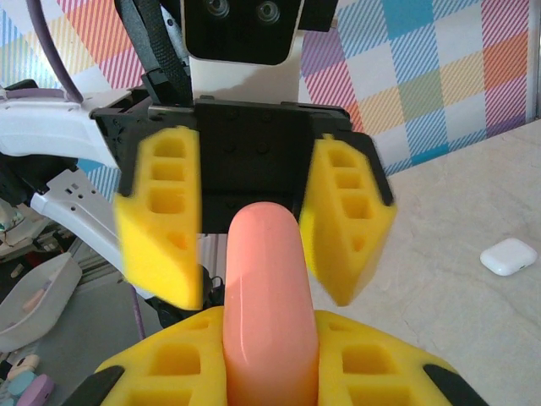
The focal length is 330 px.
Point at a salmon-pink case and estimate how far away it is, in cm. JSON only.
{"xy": [263, 271], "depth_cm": 7.5}
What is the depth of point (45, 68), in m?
0.607
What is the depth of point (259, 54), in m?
0.130
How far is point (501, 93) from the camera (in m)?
0.703
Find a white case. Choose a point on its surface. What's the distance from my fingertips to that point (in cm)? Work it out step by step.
Where the fingertips would meet: pixel (271, 329), depth ≈ 9.3 cm
White case: pixel (508, 255), depth ≈ 43.4 cm
Ahead = object depth - fingertip depth = 43.4 - 9.3 = 34.1 cm
Right of the fingertips ≈ 31.8 cm
Down from the fingertips ≈ 3.3 cm
Straight-line distance = √(ahead² + right² + down²) = √(34.1² + 31.8² + 3.3²) = 46.7 cm
